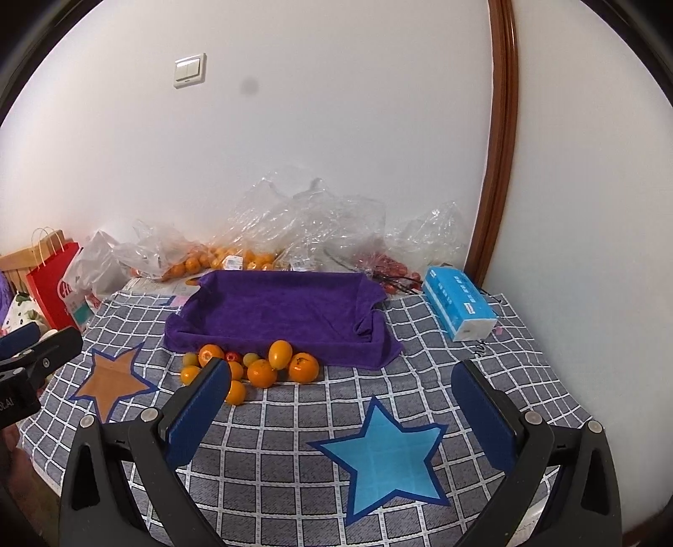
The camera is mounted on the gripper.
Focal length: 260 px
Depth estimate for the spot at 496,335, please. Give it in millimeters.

441

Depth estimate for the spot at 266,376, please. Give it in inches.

12.6

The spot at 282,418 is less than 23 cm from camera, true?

No.

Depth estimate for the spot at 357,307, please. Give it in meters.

0.475

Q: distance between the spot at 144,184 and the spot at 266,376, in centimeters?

63.2

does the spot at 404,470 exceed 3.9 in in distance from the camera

Yes.

